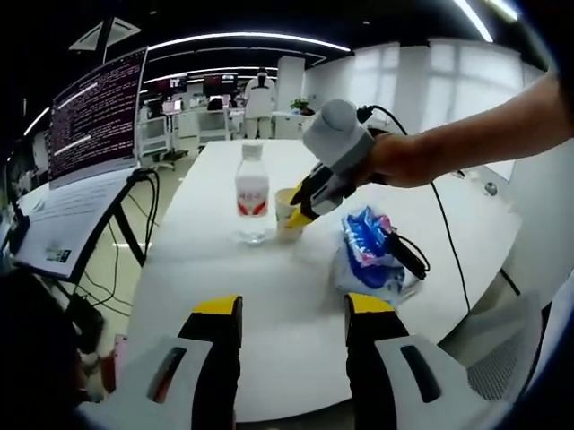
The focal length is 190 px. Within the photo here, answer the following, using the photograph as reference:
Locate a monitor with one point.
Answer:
[94, 116]

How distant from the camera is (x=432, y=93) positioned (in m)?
1.844

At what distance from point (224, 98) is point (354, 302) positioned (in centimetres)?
348.9

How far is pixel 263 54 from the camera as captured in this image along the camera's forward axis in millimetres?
4144

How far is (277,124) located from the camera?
9.726ft

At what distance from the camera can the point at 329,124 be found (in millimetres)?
174

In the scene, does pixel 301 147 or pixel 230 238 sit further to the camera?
pixel 301 147

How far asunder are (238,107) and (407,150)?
366.5 cm

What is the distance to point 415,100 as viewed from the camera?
2.199 m

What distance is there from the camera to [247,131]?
267.6 cm

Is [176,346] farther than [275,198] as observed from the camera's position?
No

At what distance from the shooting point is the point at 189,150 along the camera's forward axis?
342.4 centimetres

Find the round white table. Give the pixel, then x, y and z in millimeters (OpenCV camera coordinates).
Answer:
(269,358), at (-28, 173, 177)

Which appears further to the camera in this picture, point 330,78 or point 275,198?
point 330,78

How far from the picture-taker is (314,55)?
4.128 meters

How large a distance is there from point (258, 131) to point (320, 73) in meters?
4.093

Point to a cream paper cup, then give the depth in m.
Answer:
(285, 213), 0.319 m

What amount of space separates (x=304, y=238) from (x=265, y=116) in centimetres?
270.0

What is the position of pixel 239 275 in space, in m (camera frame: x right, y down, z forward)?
(-0.084, 0.097, 0.279)

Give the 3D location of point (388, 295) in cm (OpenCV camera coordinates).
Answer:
(14.9, 12.7, 24.9)

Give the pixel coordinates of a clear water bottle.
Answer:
(252,192)
